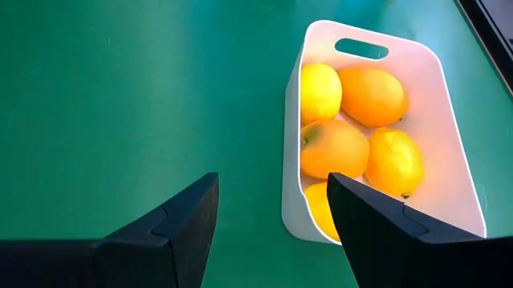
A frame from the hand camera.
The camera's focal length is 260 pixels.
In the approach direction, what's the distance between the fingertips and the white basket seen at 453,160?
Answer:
approximately 124mm
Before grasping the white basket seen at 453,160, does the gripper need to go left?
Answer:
no
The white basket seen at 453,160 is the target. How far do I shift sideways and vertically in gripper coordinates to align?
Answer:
right: 173mm, then down: 42mm
